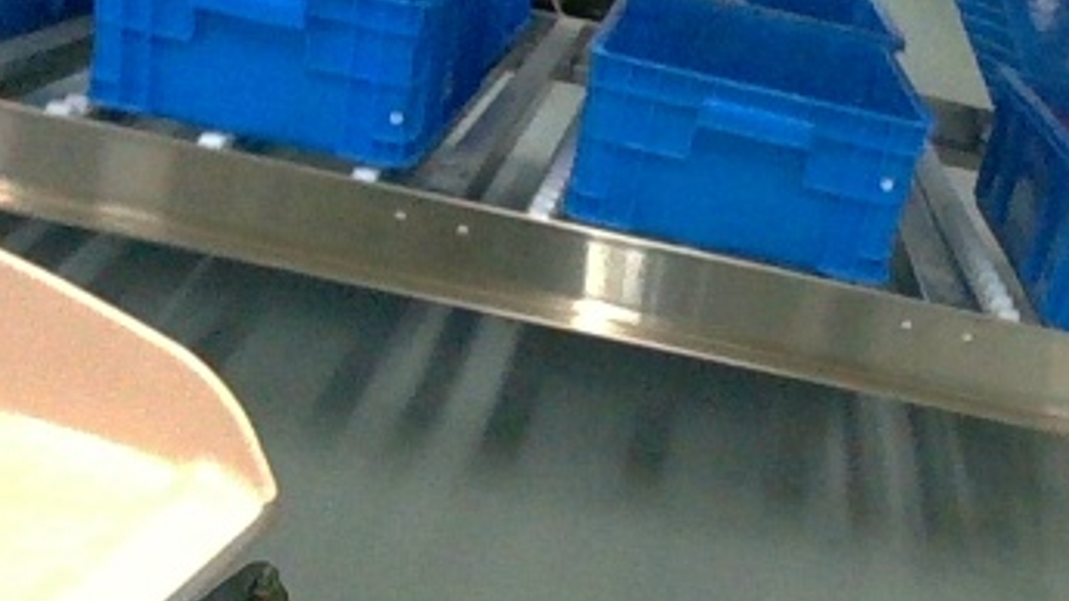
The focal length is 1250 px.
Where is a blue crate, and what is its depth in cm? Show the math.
Location: (751, 131)
Opposite edges: (586, 96), (913, 167)
Size in pixels = sqrt((913 - 586)**2 + (167 - 96)**2) = 335 px
Actual size ~ 30.5 cm
Distance from the camera = focal length * actual size / size in pixels = 1250 * 30.5 / 335 = 113.8 cm
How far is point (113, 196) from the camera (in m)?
1.11
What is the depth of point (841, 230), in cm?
117.7
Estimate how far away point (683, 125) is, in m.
1.14
